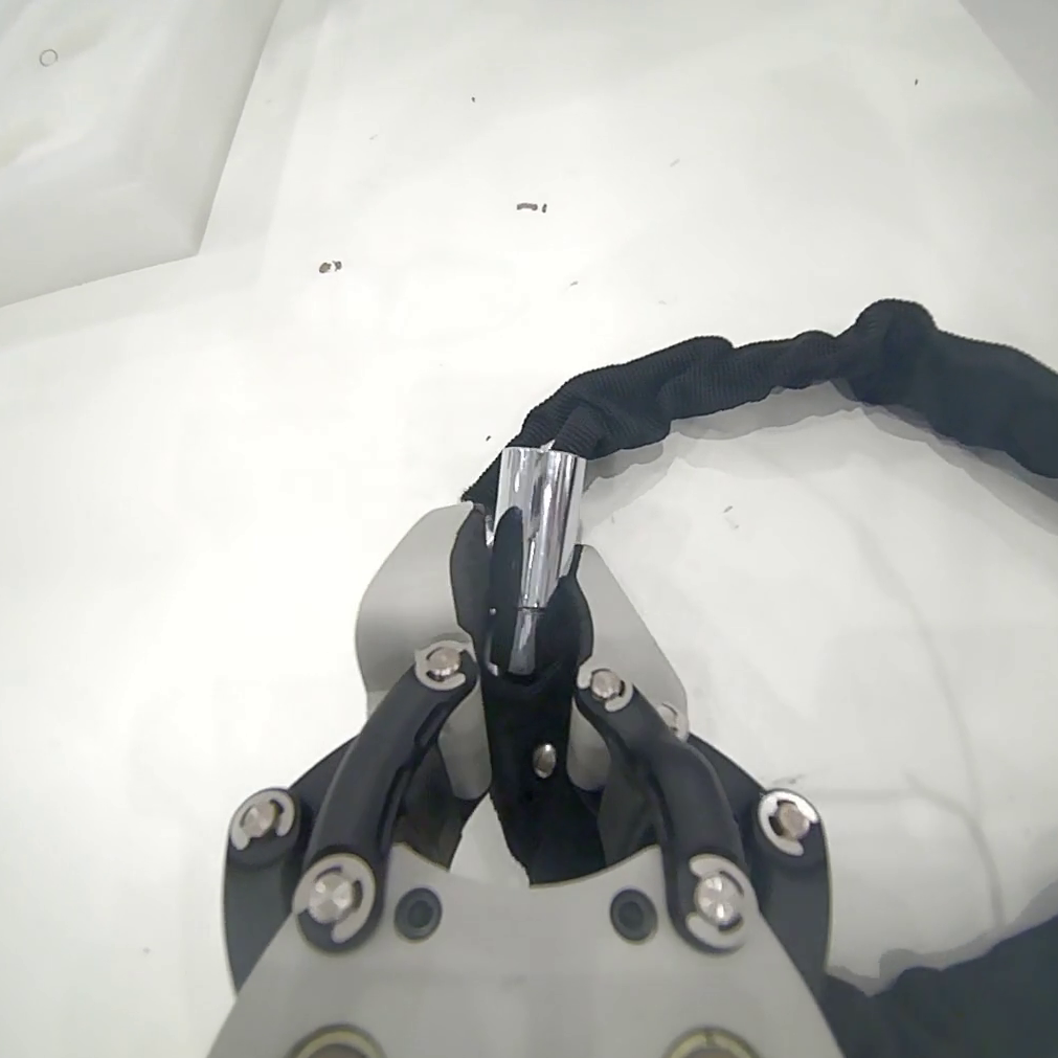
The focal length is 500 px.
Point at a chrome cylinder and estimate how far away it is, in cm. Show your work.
Position in the image: (537, 481)
Edges: (524, 674), (544, 448)
Span in pixels = sqrt((544 - 524)^2 + (674 - 448)^2) = 227 px
True span: about 4.9 cm
Depth = focal length * true span / span in pixels = 500 * 4.9 / 227 = 10.8 cm
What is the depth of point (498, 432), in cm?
15.5
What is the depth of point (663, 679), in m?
0.09
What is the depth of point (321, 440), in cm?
16.3
